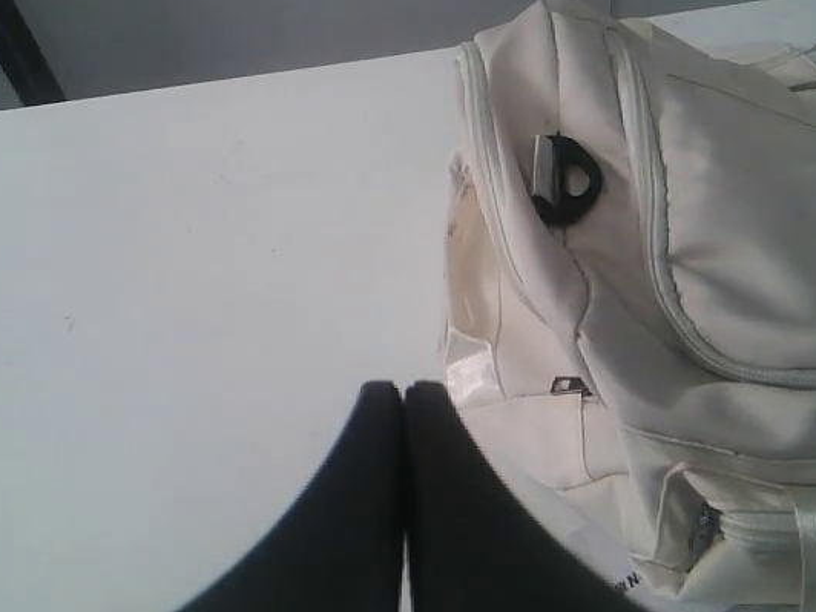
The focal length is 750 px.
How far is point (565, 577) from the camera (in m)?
0.07
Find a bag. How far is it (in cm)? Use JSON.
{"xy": [664, 243], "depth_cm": 32.4}
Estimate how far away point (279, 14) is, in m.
1.05
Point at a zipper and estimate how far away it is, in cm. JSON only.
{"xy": [634, 100], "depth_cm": 36.4}
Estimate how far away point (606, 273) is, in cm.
32.4
